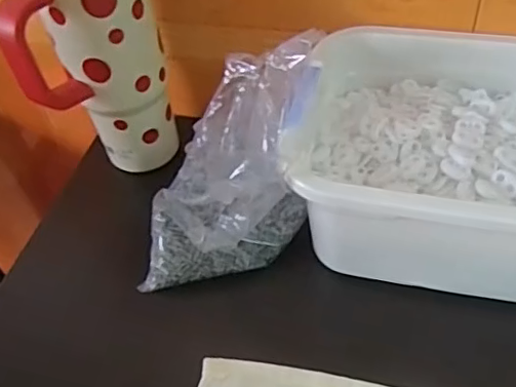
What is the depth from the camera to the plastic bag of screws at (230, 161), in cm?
44.0
